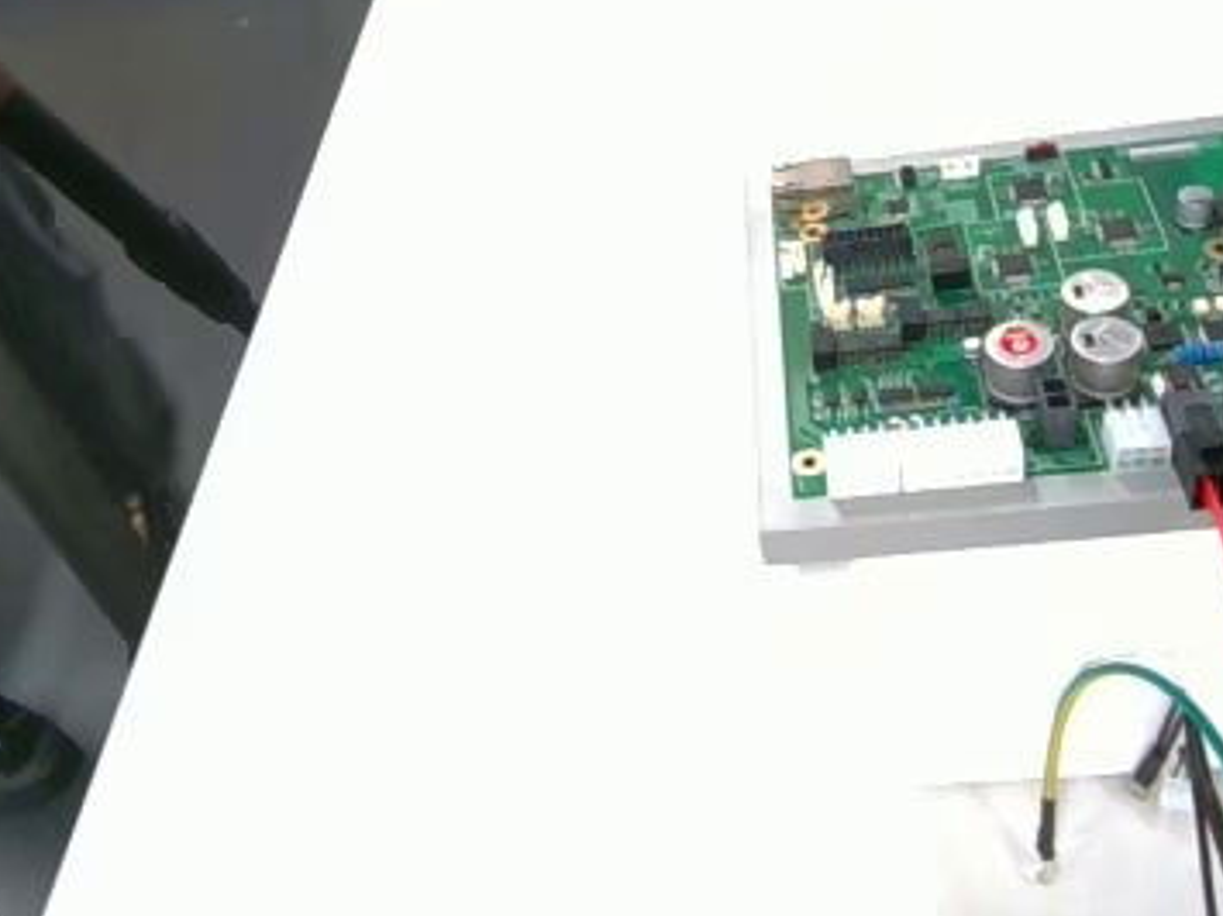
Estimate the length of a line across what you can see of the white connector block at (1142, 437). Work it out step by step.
True size ≈ 1.6 cm
Edge pixels: (1104, 437), (1169, 437)
Apparent size = 1169 - 1104 = 65 px
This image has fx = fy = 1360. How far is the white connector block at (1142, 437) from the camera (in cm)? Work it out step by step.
Depth = focal length × true size / apparent size = 1360 × 1.6 / 65 = 33.5 cm
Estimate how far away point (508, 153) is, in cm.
77.3
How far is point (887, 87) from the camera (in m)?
0.761
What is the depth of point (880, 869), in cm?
43.6
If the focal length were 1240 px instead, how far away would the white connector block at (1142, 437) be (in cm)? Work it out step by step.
Depth = focal length × true size / apparent size = 1240 × 1.6 / 65 = 30.5 cm
